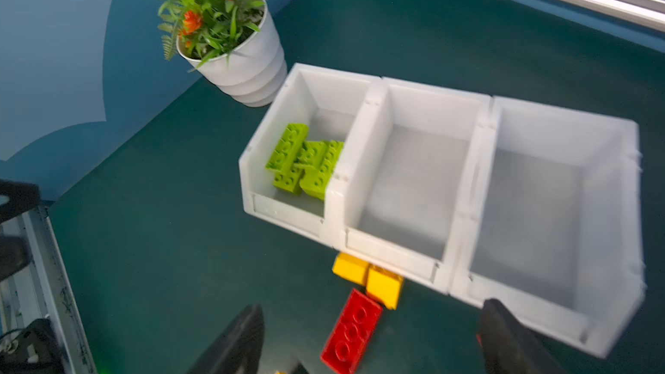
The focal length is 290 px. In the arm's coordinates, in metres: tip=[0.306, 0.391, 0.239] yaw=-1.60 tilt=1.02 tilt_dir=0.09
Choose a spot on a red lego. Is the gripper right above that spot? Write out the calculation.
Red lego: at (357, 320)
Going straight down, the gripper lands at: (399, 332)
Offset right in the picture ≈ -0.039 m
Offset up in the picture ≈ 0.009 m
Picture right, in the arm's axes = (cos(yaw), sin(yaw)) = (cos(-1.60), sin(-1.60)) = (-0.029, -1.000)
Picture up, in the arm's axes = (-sin(yaw), cos(yaw)) = (1.000, -0.029)
Move = offset right × picture right + offset up × picture up = -0.039 × (-0.029, -1.000) + 0.009 × (1.000, -0.029) = (0.010, 0.039) m
New position = tip + move = (0.306, 0.391) + (0.010, 0.039) = (0.316, 0.430) m
Length of the move = √(0.010² + 0.039²) = 0.040 m
Lined up (within 0.02 m)? 0.040 ≥ 0.02, so no
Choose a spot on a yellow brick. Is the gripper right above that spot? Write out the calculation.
Yellow brick: at (383, 281)
Going straight down, the gripper lands at: (399, 332)
Offset right in the picture ≈ -0.012 m
Offset up in the picture ≈ 0.040 m
Picture right, in the arm's axes = (cos(yaw), sin(yaw)) = (cos(-1.60), sin(-1.60)) = (-0.029, -1.000)
Picture up, in the arm's axes = (-sin(yaw), cos(yaw)) = (1.000, -0.029)
Move = offset right × picture right + offset up × picture up = -0.012 × (-0.029, -1.000) + 0.040 × (1.000, -0.029) = (0.040, 0.011) m
New position = tip + move = (0.306, 0.391) + (0.040, 0.011) = (0.346, 0.402) m
Length of the move = √(0.040² + 0.011²) = 0.041 m
Lined up (within 0.02 m)? 0.041 ≥ 0.02, so no
